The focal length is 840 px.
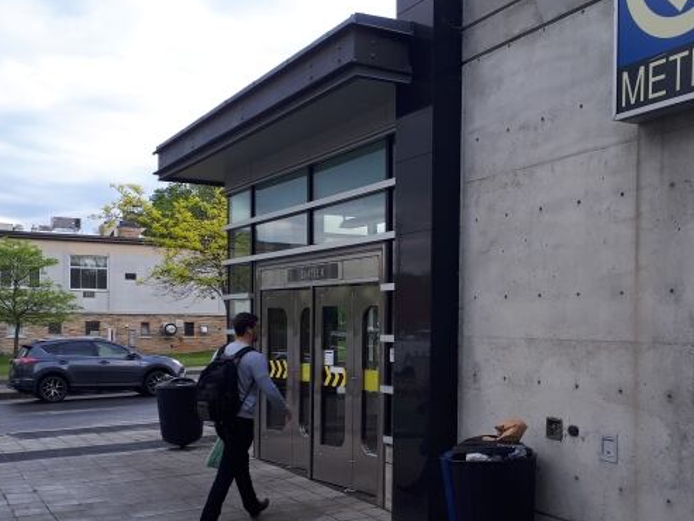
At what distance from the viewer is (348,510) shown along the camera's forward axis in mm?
8014

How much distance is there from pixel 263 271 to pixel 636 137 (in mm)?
6403

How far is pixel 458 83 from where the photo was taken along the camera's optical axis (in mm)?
7041

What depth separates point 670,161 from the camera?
4.95 m

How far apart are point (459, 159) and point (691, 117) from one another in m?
2.46

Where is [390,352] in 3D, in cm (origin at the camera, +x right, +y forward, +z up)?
(41, 789, -87)

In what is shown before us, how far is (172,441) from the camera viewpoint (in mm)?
11765

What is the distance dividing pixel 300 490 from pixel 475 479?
153 inches

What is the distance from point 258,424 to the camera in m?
11.0

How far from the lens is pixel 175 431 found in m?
11.7

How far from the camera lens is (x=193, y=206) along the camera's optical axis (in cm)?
3648

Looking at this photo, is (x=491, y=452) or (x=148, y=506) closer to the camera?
(x=491, y=452)

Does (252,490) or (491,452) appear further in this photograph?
(252,490)

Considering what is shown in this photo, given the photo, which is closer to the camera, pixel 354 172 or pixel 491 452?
pixel 491 452

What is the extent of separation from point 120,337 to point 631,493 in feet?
146

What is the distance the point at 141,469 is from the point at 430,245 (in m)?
5.45

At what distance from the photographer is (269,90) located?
8636 millimetres

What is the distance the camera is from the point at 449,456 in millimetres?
5656

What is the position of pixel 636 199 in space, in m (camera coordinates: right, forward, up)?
(1.83, 5.18, 0.39)

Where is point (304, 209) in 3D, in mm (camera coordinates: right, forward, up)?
(-484, 9802, 595)

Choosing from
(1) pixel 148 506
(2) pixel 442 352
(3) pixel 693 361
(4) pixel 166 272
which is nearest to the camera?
(3) pixel 693 361

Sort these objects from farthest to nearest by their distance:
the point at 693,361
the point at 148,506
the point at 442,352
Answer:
the point at 148,506 → the point at 442,352 → the point at 693,361

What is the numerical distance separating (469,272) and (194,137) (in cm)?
538
